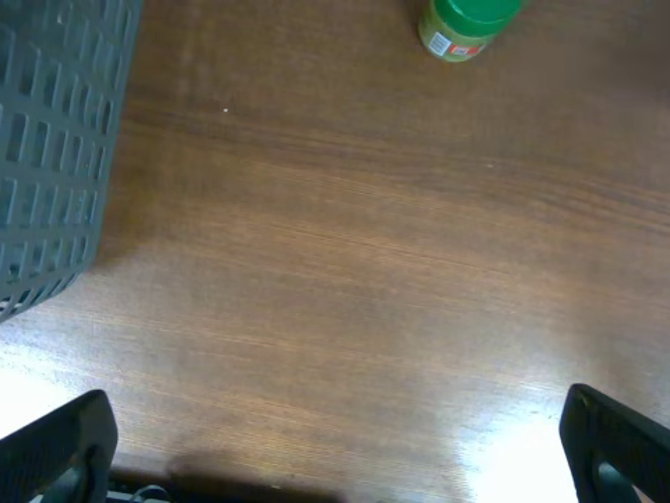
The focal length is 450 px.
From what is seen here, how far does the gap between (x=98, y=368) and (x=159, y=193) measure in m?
0.173

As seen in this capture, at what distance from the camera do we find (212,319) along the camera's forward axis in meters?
0.424

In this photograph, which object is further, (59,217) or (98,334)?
(98,334)

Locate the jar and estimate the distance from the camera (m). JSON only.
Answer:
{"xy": [465, 27], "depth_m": 0.345}

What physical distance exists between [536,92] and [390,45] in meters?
0.144

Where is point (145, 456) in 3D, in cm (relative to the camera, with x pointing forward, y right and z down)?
(42.8, -17.9, 19.3)

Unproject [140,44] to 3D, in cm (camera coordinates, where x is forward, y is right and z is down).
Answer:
(41.2, -17.7, -18.8)

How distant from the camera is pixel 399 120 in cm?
41.9

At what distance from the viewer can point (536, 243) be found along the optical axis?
426 mm

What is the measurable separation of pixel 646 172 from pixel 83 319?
55.0 centimetres

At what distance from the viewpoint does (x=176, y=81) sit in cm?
41.4

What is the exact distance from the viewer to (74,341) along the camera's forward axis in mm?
422

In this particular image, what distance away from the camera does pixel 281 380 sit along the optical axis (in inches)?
16.82

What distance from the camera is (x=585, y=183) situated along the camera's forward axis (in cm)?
42.4

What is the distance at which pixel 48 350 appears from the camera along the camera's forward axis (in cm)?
42.2

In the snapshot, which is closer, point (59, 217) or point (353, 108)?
point (59, 217)

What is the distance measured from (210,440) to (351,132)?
0.318m
